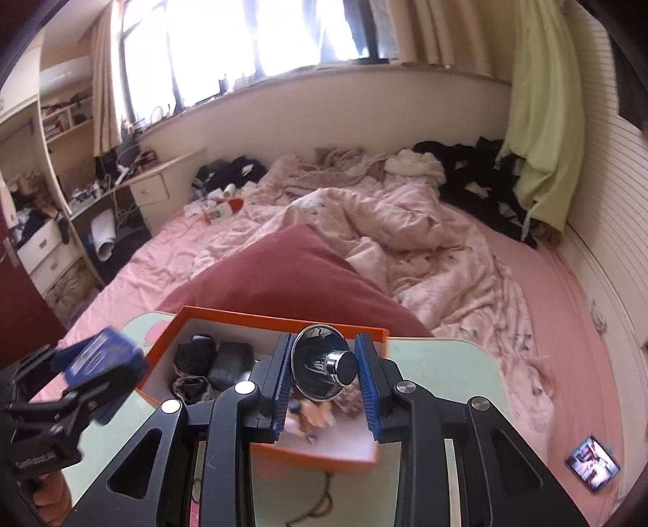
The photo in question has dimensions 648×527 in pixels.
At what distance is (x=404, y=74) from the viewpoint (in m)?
0.86

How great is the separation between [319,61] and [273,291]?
1373 millimetres

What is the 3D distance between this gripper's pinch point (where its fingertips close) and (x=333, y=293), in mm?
225

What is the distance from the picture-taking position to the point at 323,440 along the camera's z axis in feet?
0.65

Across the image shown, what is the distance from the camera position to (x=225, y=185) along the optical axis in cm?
128.5

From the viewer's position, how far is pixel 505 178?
0.78 meters

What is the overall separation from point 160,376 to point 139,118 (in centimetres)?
238.6

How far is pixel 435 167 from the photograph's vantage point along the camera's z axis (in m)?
0.91

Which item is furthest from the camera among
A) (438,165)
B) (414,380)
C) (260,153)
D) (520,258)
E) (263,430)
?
(260,153)

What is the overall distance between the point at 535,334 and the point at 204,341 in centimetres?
66.0

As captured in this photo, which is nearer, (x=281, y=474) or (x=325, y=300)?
(x=281, y=474)

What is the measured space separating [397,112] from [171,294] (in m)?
1.20

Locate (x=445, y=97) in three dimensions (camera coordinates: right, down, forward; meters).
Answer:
(0.580, -0.851, 0.864)

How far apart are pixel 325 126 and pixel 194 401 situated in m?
1.30

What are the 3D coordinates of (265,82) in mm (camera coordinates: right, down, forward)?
(-321, -1059, 1044)

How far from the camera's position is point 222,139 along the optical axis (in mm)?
1315

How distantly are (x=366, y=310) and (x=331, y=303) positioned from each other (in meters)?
0.05

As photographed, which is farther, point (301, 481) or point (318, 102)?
point (318, 102)

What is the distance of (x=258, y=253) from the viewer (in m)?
0.42

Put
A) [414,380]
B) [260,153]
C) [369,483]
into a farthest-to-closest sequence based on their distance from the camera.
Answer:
1. [260,153]
2. [414,380]
3. [369,483]

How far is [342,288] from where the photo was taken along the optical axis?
365 millimetres

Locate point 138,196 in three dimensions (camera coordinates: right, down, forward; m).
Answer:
(-1.245, -0.533, 1.278)

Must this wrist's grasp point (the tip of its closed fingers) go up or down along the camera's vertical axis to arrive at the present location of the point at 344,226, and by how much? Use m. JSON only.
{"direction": "up", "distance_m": 0.163}

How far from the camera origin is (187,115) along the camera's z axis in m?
1.25

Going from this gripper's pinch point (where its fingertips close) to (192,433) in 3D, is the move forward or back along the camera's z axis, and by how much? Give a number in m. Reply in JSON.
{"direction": "back", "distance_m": 0.072}

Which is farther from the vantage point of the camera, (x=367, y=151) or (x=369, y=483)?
(x=367, y=151)

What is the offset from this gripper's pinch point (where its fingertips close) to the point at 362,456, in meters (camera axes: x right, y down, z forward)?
(0.034, 0.126, 0.051)
